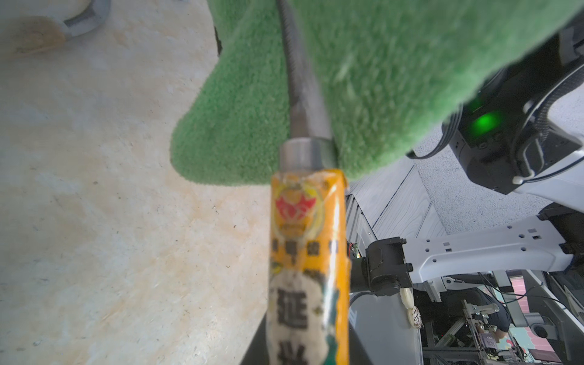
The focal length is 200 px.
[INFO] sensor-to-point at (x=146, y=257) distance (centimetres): 19.3
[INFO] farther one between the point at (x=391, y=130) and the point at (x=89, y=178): point at (x=89, y=178)
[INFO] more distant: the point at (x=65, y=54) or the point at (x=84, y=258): point at (x=65, y=54)
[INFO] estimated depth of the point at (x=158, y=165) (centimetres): 22.8
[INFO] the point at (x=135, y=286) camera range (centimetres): 17.9
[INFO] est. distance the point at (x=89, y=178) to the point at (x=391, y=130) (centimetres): 24.3
